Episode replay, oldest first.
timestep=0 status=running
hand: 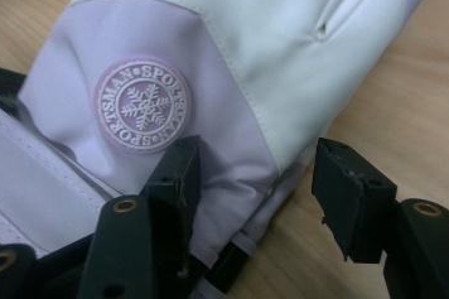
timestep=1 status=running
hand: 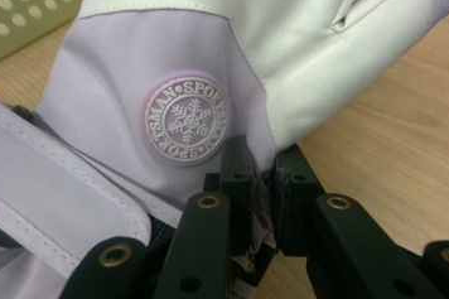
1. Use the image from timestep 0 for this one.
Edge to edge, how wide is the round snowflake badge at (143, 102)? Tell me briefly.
That'd be about 29 mm.
